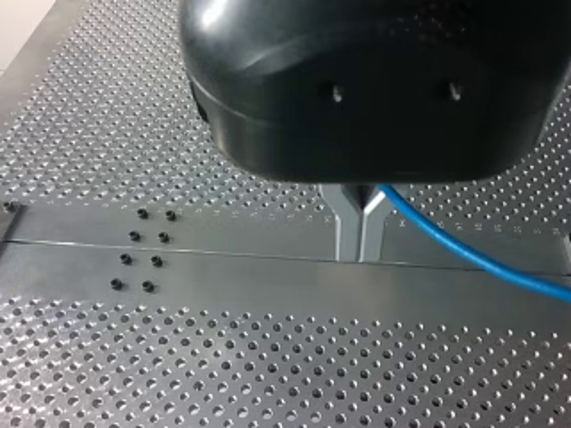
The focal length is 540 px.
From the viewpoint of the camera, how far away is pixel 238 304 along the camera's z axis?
51.1 cm

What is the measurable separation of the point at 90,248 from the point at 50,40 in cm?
40.9

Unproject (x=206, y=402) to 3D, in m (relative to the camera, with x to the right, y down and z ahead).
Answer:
(-0.065, 0.156, 0.448)

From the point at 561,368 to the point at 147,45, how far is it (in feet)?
2.214

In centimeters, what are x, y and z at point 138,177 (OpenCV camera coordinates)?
(-16.6, -4.1, 62.6)

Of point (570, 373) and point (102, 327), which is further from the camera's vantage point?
point (102, 327)

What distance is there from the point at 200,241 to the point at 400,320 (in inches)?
8.53

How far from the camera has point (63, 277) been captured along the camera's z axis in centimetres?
53.8

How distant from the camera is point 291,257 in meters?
0.545

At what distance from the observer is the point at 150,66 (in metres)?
0.769

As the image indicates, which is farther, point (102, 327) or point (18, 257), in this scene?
point (18, 257)

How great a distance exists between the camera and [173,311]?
50.8cm

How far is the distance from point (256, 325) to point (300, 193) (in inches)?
6.70

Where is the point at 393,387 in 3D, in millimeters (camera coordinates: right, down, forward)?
(91, 147, 450)

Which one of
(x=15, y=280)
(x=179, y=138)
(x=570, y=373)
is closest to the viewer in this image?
(x=570, y=373)

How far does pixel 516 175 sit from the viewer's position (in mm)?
613

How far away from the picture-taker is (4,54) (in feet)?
6.059

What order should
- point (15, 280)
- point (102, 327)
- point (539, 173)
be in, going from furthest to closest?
point (539, 173)
point (15, 280)
point (102, 327)

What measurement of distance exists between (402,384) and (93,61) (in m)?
0.606

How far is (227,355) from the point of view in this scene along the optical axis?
0.476 metres

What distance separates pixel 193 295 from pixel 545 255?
1.154 feet

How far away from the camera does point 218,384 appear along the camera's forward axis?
1.505 ft

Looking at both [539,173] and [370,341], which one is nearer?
[370,341]
